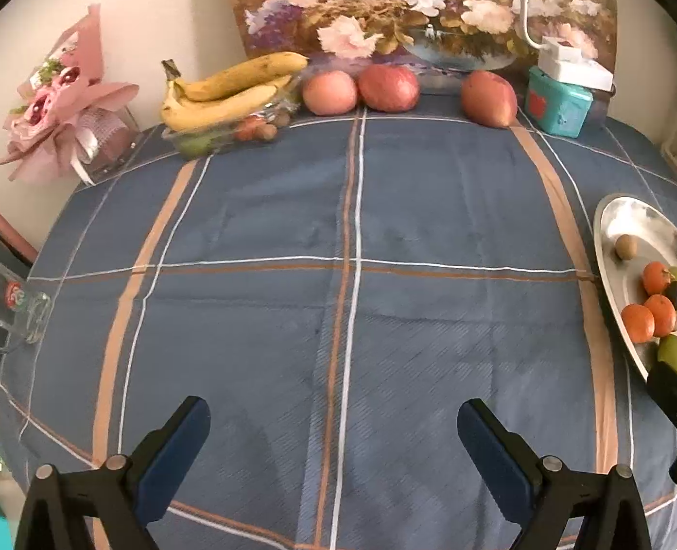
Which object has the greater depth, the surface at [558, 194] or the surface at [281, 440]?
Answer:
The surface at [558, 194]
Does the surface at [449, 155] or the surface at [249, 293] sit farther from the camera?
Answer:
The surface at [449, 155]
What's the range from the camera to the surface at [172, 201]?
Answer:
0.310 meters
